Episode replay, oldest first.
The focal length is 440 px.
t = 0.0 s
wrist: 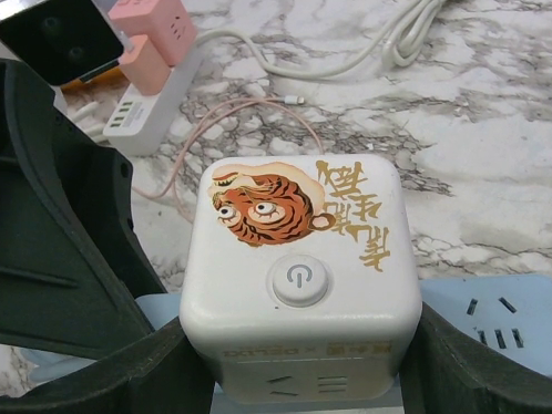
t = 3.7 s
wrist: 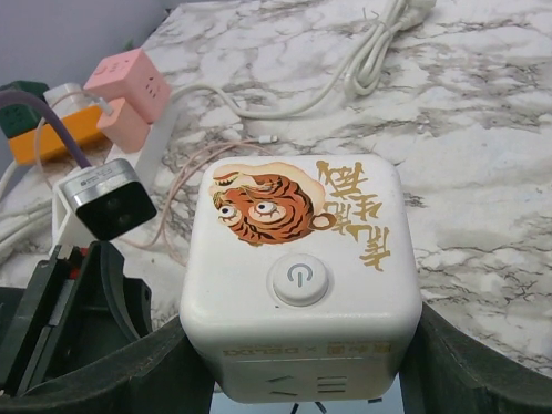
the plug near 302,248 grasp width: 5 centimetres
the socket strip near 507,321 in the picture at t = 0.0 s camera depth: 16 centimetres
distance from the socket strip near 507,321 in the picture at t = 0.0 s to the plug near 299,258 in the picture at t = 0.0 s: 9 centimetres
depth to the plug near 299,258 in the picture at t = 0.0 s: 10 centimetres
